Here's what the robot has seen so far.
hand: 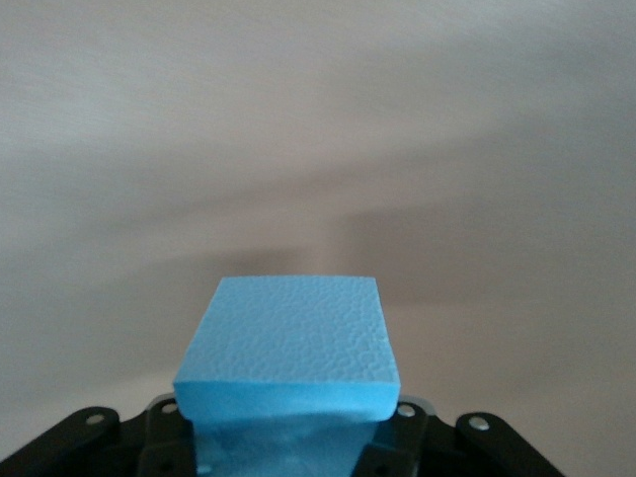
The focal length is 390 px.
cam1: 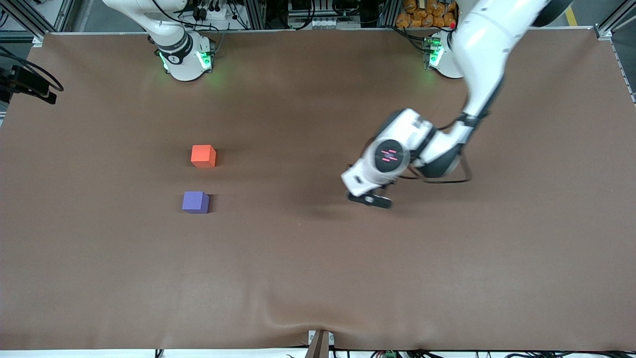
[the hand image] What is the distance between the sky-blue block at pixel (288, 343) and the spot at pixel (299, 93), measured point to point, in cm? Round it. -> 13
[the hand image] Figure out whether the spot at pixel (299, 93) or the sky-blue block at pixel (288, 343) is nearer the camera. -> sky-blue block at pixel (288, 343)
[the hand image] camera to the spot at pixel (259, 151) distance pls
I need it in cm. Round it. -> 20
